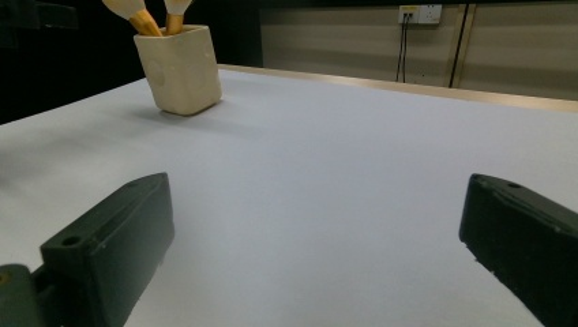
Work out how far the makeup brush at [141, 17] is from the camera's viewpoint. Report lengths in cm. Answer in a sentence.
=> From the lens, the makeup brush at [141, 17] is about 38.1 cm away.
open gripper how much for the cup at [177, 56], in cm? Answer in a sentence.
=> Side to side, the width of the cup at [177, 56] is about 9.8 cm.
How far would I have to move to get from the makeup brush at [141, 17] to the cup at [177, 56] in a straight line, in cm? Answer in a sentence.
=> The Euclidean distance from the makeup brush at [141, 17] to the cup at [177, 56] measures 7.4 cm.
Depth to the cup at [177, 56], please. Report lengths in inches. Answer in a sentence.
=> The camera is separated from the cup at [177, 56] by 14.7 in.
